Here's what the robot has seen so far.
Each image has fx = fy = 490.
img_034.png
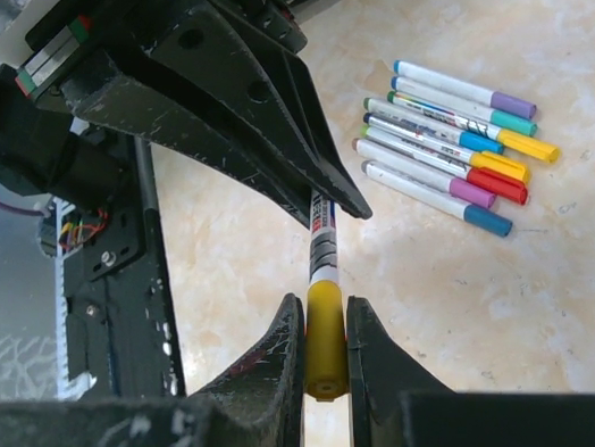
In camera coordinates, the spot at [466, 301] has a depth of 30.5 cm.
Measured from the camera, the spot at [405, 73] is 38.7 cm away.
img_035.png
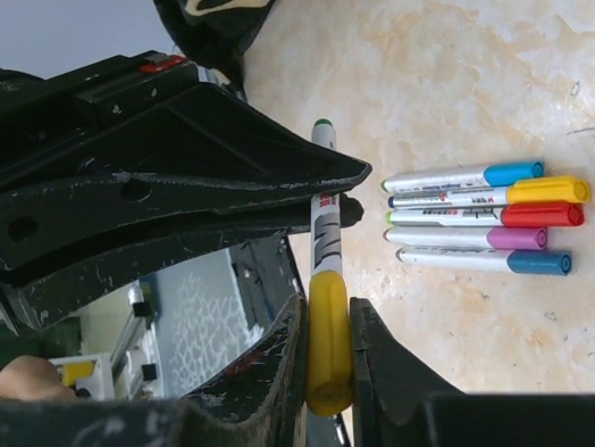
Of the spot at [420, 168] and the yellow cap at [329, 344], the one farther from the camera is the spot at [420, 168].
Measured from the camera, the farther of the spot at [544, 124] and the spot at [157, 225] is the spot at [544, 124].
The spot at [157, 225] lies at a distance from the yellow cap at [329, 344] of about 8.4 cm.
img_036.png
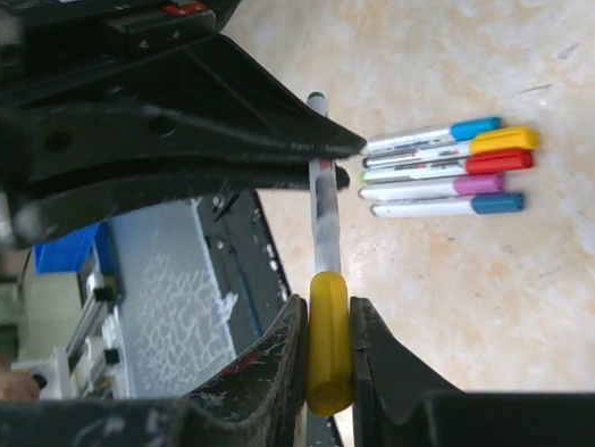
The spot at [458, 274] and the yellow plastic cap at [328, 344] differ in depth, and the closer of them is the yellow plastic cap at [328, 344].
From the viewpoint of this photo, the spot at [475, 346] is 30.4 cm away.
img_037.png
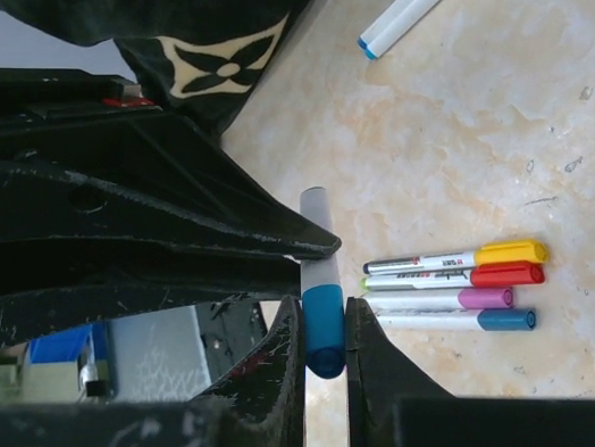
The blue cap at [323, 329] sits 11.2 cm from the camera.
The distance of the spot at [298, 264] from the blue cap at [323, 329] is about 6.5 cm.
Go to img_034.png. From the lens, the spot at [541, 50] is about 34.3 cm away.
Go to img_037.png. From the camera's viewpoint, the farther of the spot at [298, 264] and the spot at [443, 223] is the spot at [443, 223].
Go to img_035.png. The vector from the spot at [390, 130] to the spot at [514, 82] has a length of 10.7 cm.
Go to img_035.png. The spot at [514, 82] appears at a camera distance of 26.2 cm.
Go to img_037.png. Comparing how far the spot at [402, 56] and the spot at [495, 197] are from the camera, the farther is the spot at [402, 56].
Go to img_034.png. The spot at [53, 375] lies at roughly 46.7 cm from the camera.
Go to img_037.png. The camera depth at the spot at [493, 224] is 28.5 cm.
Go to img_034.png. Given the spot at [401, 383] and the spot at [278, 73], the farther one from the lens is the spot at [278, 73].
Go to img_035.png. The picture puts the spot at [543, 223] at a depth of 23.7 cm.
